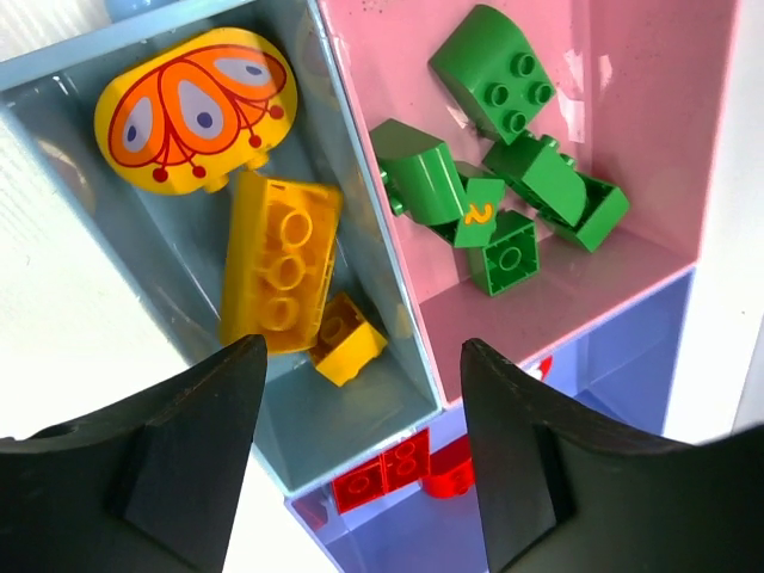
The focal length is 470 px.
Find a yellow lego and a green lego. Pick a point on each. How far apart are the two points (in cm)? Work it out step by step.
Yellow lego: at (199, 112), depth ≈ 14.1 cm
Green lego: at (486, 65), depth ≈ 18.5 cm
Offset across the image ≈ 10.4 cm
Depth offset = 18.5 − 14.1 = 4.4 cm
Distance = √(offset across the image² + depth offset²) = √(10.4² + 4.4²) = 11.3 cm
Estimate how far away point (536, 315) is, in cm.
22.5
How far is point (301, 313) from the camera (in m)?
0.176
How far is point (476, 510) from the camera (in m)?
0.323
